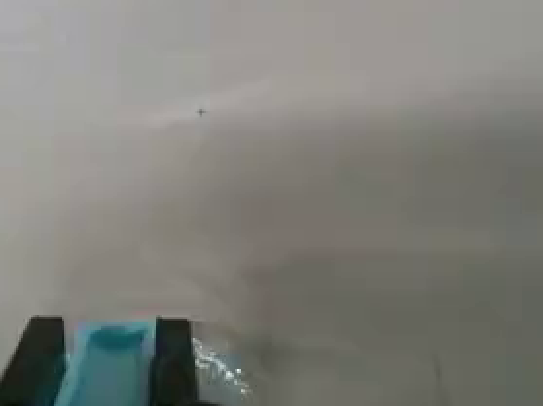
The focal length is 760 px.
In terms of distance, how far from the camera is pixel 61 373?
0.480 feet

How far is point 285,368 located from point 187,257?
51 mm

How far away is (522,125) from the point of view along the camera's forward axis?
257 millimetres

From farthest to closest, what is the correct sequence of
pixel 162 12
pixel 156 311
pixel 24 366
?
pixel 156 311
pixel 162 12
pixel 24 366

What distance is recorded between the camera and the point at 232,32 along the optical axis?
243 mm

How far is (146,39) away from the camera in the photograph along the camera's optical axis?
0.791 feet

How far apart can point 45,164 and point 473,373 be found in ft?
0.526

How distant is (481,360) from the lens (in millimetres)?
273

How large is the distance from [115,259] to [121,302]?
1.5cm

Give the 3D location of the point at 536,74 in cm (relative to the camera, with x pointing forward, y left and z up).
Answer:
(25.3, -8.4, 4.2)

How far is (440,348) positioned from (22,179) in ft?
0.499

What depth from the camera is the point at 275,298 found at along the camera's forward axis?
0.264m

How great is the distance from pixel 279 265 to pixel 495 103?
8.7cm

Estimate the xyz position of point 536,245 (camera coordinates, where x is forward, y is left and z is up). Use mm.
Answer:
(266, -85, -13)

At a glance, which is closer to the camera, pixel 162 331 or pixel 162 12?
pixel 162 331

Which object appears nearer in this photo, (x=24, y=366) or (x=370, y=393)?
(x=24, y=366)

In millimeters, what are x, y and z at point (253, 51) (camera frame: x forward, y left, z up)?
(245, 6, 49)

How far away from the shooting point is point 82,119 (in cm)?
24.5

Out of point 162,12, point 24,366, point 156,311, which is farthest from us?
point 156,311

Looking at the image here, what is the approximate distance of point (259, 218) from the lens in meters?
0.257

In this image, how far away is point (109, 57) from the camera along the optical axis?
0.792ft

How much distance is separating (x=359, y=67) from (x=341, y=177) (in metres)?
0.037

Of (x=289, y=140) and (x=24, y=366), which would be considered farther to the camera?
(x=289, y=140)
